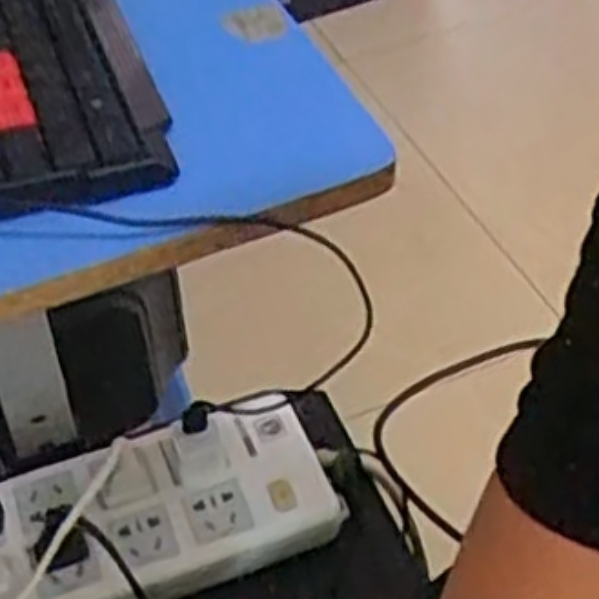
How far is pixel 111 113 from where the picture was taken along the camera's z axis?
47.4 centimetres

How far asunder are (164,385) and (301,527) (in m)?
0.294

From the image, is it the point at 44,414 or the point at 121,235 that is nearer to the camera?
the point at 121,235

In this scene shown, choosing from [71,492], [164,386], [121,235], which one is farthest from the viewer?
[164,386]

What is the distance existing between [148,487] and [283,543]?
8.2 centimetres

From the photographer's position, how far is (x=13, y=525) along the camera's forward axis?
1.977 ft

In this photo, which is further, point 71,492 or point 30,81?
point 71,492

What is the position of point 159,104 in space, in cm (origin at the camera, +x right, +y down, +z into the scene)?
(-6.5, -9.0, 49.7)

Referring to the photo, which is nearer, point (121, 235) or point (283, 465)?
point (121, 235)

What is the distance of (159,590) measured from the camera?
596mm

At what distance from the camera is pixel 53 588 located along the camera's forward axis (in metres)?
0.579

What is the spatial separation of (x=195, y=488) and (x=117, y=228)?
0.217m

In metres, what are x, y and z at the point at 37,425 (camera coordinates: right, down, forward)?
(-0.164, 0.078, 0.685)

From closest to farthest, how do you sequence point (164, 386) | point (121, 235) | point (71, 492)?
point (121, 235)
point (71, 492)
point (164, 386)

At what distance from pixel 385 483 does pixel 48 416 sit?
213mm

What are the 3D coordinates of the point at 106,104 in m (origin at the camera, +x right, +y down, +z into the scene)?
(-0.086, -0.086, 0.475)

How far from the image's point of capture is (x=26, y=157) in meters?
0.455

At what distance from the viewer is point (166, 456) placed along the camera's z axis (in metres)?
0.637

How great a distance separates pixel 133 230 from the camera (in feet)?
1.478

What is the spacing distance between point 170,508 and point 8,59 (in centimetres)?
26.6

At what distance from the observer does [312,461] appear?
0.640 metres

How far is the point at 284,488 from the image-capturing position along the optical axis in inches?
24.52

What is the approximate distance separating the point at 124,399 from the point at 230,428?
10.50 inches
